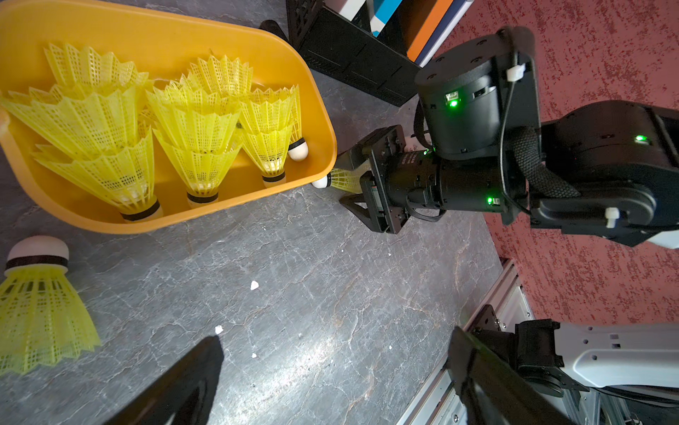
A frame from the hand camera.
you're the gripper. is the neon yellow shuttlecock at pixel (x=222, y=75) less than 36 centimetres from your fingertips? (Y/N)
Y.

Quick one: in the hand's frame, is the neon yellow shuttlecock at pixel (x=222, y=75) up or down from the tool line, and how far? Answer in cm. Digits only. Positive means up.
9.3

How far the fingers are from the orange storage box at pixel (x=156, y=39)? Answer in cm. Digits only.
27.4

